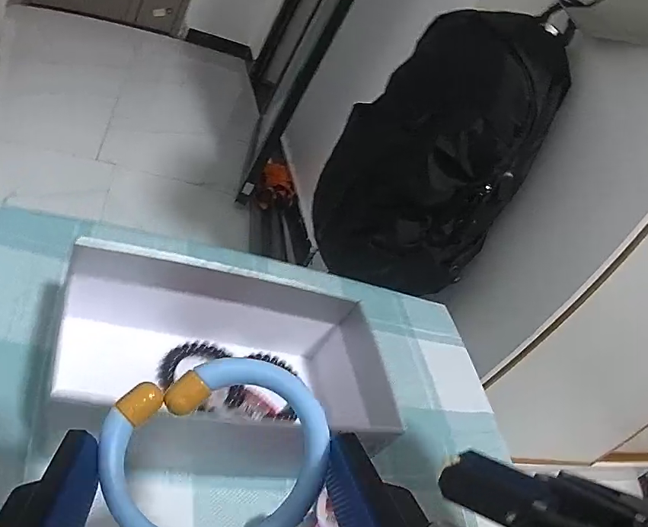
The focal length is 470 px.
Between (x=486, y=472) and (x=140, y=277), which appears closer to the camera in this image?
(x=486, y=472)

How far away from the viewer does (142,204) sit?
3.432ft

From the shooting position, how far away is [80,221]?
1.024ft

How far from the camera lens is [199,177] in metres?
1.249

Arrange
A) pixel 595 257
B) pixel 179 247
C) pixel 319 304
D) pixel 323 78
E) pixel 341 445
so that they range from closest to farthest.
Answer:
pixel 341 445
pixel 319 304
pixel 179 247
pixel 595 257
pixel 323 78

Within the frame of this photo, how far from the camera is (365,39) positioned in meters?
1.137

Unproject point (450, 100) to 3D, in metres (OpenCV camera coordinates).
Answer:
(0.163, -0.201, 0.544)

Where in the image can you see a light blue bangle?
[127, 503]

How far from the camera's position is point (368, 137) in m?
0.670

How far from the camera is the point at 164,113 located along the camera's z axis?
1449 millimetres

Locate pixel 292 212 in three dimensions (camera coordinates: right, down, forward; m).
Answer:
(-0.080, -0.133, 1.219)

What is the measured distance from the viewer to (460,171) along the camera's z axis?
543mm

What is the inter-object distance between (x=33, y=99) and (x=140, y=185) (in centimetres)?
51.3

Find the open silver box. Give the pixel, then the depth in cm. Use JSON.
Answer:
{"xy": [135, 297], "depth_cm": 25.2}

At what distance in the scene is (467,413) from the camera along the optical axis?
383 mm

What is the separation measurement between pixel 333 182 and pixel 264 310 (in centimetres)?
46.5

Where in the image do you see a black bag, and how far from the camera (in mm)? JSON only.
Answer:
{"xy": [432, 167], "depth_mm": 553}

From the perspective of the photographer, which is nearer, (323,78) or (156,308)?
(156,308)

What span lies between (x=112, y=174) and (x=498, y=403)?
3.248 ft

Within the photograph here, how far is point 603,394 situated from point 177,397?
33.86 inches
